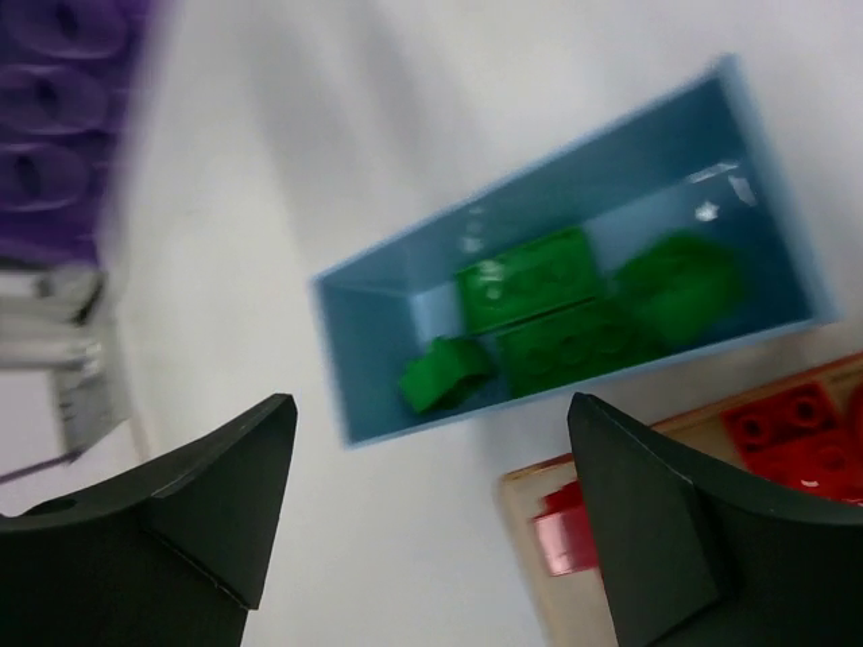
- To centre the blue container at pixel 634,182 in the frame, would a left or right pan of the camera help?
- right
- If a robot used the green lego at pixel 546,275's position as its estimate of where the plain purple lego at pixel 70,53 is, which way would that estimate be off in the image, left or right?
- right
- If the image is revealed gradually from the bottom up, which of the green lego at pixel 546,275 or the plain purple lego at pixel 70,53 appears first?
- the green lego
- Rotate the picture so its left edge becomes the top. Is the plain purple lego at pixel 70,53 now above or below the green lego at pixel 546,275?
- above
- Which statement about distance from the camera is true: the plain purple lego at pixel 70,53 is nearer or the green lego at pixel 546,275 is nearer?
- the plain purple lego is nearer
